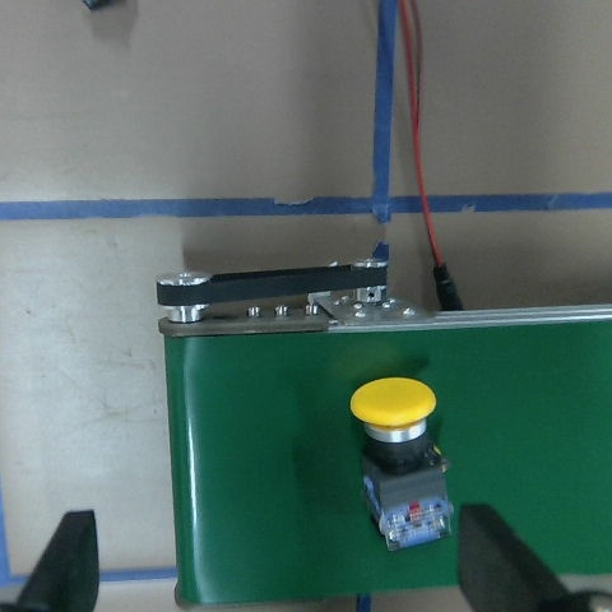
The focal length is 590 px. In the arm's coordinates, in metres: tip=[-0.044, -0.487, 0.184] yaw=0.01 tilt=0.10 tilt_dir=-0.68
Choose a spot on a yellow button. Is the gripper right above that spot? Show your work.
Yellow button: pixel (385, 402)
Going straight down, the gripper lands at: (233, 381)
Gap right in the picture ≈ 0.071 m
Gap up in the picture ≈ -0.010 m
Picture right, in the arm's axes = (cos(yaw), sin(yaw)) = (cos(0.01), sin(0.01)) = (1.000, 0.010)
Picture up, in the arm's axes = (-sin(yaw), cos(yaw)) = (-0.010, 1.000)
Move = gap right × picture right + gap up × picture up = 0.071 × (1.000, 0.010) + (-0.010) × (-0.010, 1.000) = (0.071, -0.009) m
Goal = tip + move = (-0.044, -0.487) + (0.071, -0.009) = (0.027, -0.496) m
Length of the move = √(0.071² + (-0.009)²) = 0.072 m
Lined up (within 0.02 m)? 0.072 ≥ 0.02, so no
